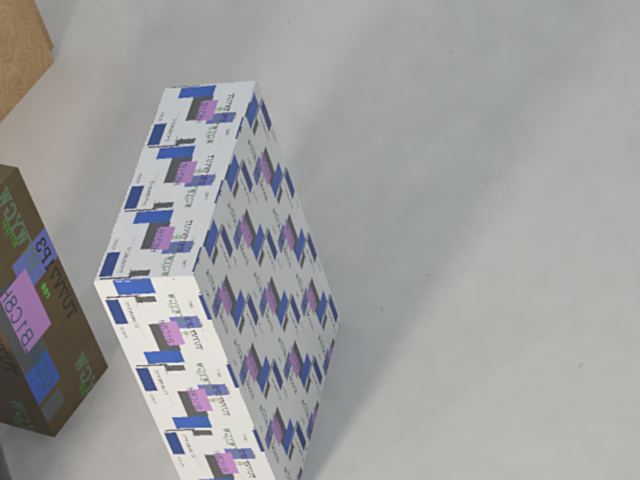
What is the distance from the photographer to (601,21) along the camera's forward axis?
165.4 cm

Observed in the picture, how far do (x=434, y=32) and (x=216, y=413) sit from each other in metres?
0.500

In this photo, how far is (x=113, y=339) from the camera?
5.010ft

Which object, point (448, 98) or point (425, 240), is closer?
point (425, 240)

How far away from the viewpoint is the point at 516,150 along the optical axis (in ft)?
5.144

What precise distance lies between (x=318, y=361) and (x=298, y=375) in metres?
0.044

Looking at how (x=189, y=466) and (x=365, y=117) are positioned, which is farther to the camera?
(x=365, y=117)

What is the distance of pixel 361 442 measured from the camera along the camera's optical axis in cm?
139.3

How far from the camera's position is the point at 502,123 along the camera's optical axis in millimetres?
1594

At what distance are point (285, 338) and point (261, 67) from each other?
1.330ft

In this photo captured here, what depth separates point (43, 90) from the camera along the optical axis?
1.775 metres

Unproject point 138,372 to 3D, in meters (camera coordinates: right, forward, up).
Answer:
(-0.108, 1.290, -0.079)

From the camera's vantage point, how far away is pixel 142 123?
1707 mm

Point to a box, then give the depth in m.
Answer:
(220, 289), 1.263 m

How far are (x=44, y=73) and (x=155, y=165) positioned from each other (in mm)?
510

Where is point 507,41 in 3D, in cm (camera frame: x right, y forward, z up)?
(14.4, 166.6, 15.2)

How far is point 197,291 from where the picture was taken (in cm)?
123.1

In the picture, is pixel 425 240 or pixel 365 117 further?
pixel 365 117
